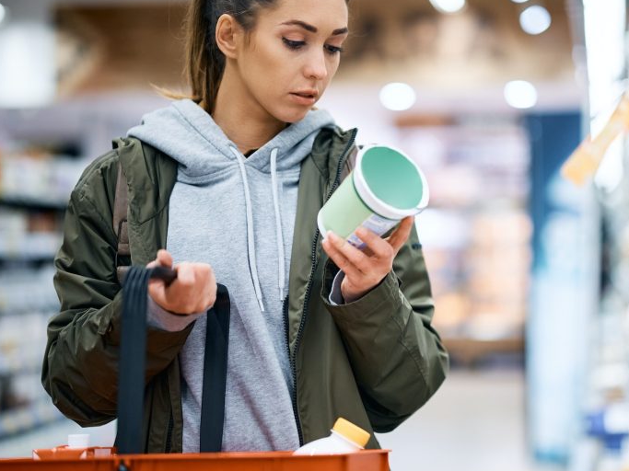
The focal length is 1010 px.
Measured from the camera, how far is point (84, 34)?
9.61 m

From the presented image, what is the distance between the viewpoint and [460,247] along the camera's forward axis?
44.8ft

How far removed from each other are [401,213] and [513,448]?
22.0ft

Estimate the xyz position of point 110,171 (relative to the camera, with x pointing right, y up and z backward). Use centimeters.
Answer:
(-33, 10, -164)

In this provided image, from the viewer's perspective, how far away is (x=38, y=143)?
1332 cm

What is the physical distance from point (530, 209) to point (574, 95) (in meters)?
2.01

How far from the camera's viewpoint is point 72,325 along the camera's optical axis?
1.56 m

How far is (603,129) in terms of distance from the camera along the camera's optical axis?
7.92 ft

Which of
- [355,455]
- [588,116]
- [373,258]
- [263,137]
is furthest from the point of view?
[588,116]

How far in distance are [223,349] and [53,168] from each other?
5552mm

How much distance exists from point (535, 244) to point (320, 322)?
6.59m

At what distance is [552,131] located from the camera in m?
8.35

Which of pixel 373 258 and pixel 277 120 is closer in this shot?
pixel 373 258

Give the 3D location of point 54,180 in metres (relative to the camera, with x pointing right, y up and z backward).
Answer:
(-1.70, 0.36, -6.75)

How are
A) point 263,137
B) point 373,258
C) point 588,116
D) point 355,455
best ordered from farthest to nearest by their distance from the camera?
point 588,116, point 263,137, point 373,258, point 355,455

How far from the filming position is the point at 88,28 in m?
9.60

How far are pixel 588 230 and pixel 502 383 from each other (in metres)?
5.43

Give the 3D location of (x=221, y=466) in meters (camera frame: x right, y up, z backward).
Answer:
(-0.10, -0.26, -1.15)

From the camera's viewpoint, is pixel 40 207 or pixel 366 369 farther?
pixel 40 207

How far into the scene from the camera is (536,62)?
29.7ft

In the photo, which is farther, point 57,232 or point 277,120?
point 57,232

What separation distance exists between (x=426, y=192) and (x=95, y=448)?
24.7 inches

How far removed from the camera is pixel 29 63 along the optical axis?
31.8 ft
